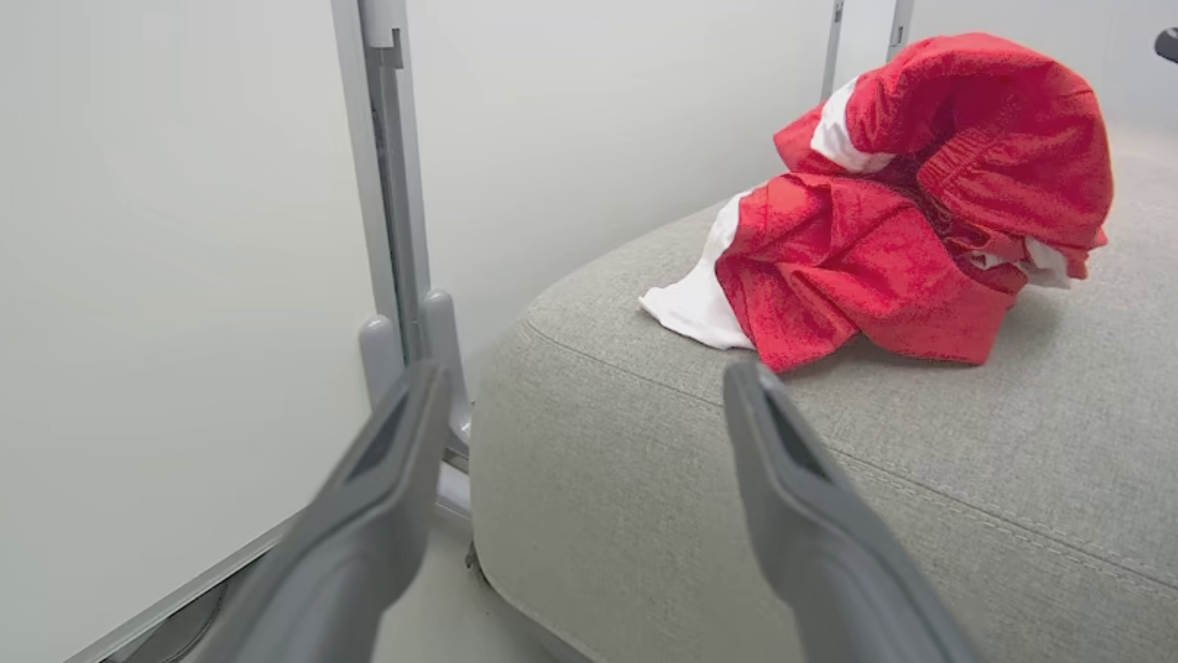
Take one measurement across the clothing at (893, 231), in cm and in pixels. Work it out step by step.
Actual size ~ 18.0 cm
Edges: (799, 118), (992, 348)
Size in the image = sqrt((992 - 799)**2 + (348 - 118)**2) = 300 px
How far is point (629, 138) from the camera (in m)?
0.978
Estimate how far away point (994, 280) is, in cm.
37.3
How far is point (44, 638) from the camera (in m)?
0.521
